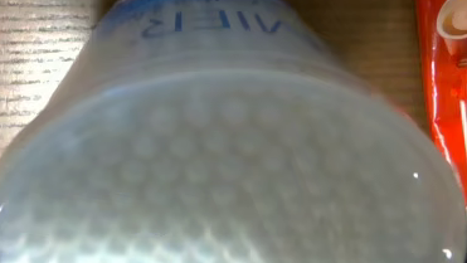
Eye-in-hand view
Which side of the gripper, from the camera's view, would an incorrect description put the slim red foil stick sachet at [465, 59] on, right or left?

Left.

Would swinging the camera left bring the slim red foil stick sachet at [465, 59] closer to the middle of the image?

No.

